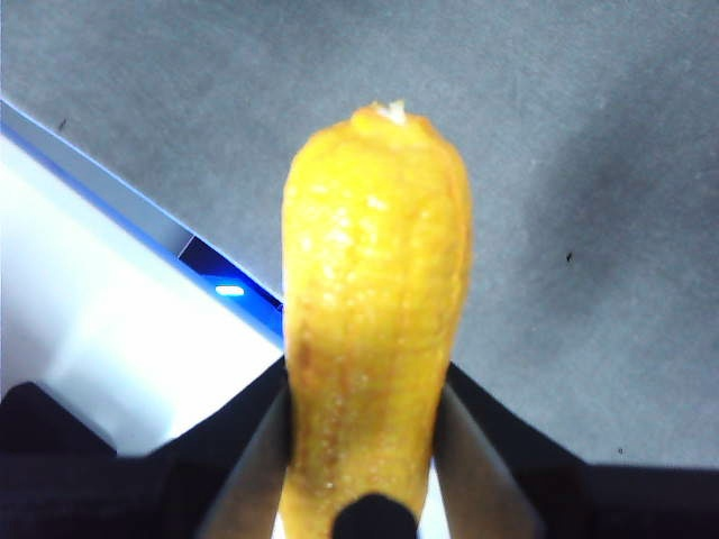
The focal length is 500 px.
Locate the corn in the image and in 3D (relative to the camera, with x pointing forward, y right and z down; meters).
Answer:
(375,314), at (0.094, 0.001, 0.009)

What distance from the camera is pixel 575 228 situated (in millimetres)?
318

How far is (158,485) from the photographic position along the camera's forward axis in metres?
0.06

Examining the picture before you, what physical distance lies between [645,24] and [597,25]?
0.03 meters

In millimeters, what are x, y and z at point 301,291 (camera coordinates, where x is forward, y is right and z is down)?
(99, -13, 5)

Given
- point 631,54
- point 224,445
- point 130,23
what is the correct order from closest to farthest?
point 224,445
point 631,54
point 130,23

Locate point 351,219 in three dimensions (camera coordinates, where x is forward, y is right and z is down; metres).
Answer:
(0.091, -0.003, -0.009)

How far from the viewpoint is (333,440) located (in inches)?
4.06

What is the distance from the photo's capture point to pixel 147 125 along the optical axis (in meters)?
0.34

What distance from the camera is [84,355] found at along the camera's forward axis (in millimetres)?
358

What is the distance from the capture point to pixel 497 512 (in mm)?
84

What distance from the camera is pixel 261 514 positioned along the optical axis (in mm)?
97

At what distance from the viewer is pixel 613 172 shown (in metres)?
0.31

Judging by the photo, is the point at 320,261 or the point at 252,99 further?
the point at 252,99

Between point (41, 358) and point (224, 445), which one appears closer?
point (224, 445)

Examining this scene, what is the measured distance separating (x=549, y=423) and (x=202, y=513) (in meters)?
0.30

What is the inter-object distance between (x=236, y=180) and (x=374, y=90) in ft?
0.36

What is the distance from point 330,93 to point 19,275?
0.834 ft
